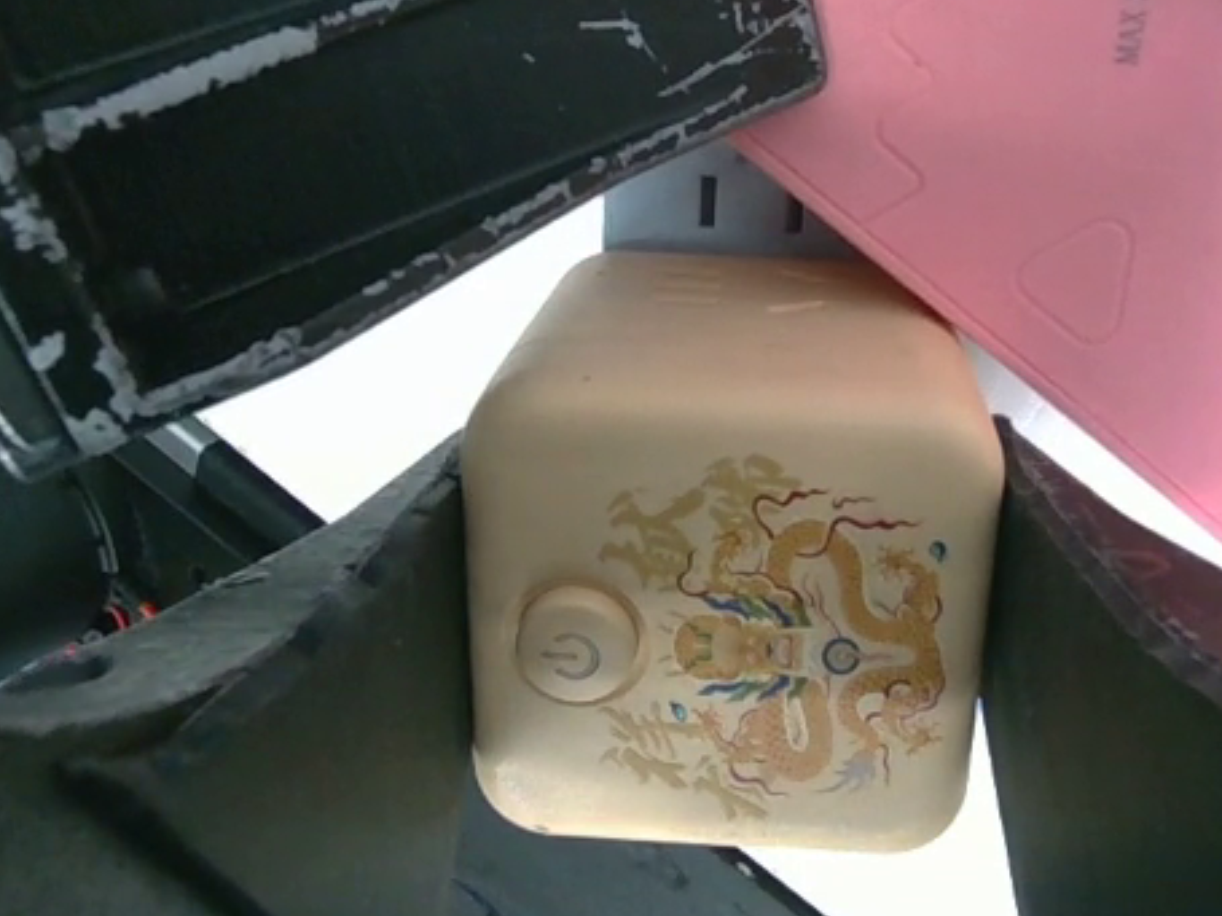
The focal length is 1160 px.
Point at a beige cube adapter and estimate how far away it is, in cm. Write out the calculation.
Location: (731, 436)
Edges: (465, 527), (992, 569)
Apparent size = sqrt((992 - 465)^2 + (569 - 527)^2) = 529 px
Actual size: about 5.3 cm
Depth = focal length * actual size / apparent size = 1160 * 5.3 / 529 = 11.6 cm
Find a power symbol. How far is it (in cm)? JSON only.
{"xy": [581, 651], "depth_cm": 11.6}
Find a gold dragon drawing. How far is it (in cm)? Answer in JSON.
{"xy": [772, 637], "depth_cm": 11.7}
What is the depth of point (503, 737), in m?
0.120
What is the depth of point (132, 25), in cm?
9.0
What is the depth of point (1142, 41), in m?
0.129
